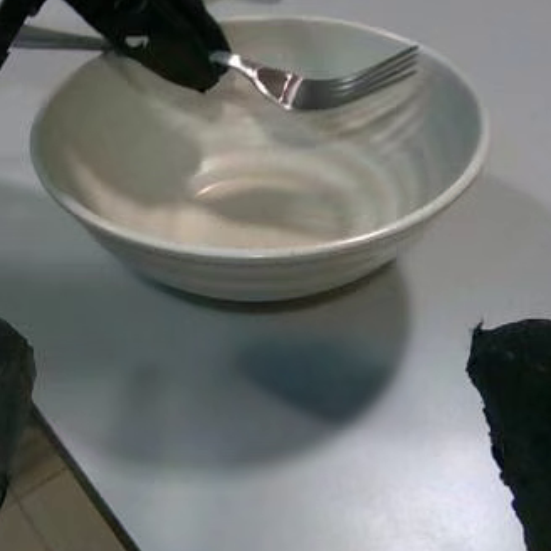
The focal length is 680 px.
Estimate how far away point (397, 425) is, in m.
0.218
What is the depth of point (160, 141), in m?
0.292
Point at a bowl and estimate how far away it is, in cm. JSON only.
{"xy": [229, 195], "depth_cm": 29.4}
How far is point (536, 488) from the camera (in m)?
0.082
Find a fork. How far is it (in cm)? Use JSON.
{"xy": [296, 93], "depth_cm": 28.1}
